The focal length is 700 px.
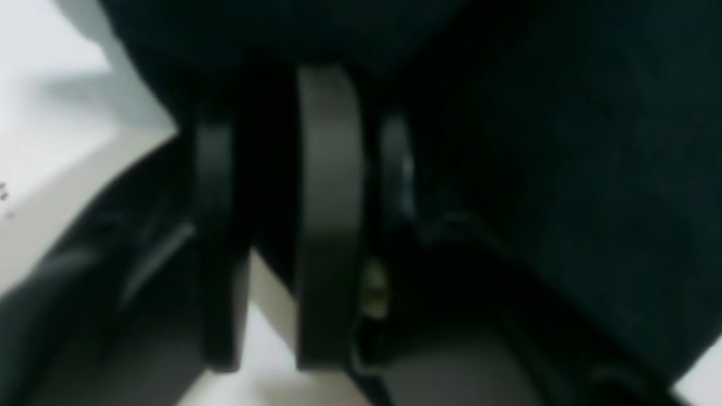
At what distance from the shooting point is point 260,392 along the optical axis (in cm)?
12.2

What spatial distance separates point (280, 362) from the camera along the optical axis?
4.80 inches

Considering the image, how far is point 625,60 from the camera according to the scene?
132 mm

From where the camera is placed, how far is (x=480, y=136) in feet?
0.42

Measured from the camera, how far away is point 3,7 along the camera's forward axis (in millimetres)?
95

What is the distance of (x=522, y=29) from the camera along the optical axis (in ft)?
0.42

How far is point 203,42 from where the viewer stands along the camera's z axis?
0.10 metres

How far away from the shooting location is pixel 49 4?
0.10 m

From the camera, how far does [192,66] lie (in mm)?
103
